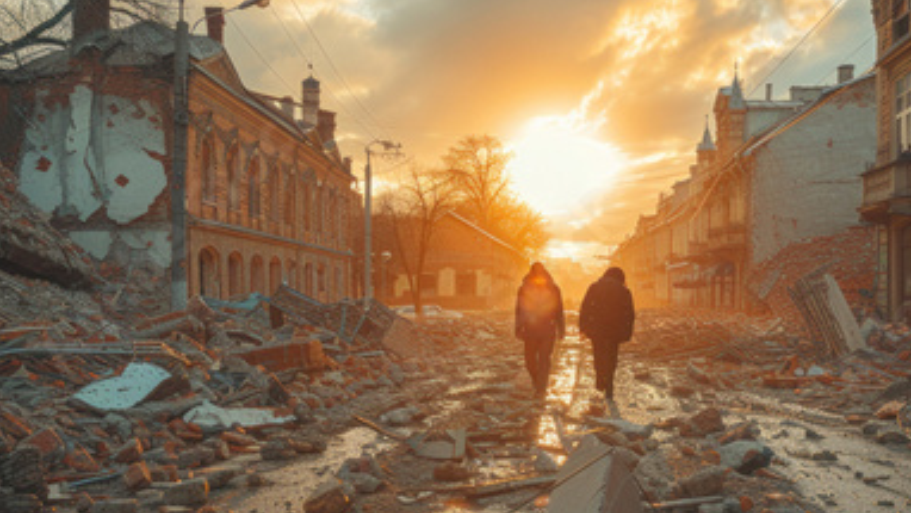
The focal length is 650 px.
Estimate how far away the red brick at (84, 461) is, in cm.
562.1
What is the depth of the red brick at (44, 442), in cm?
539.8
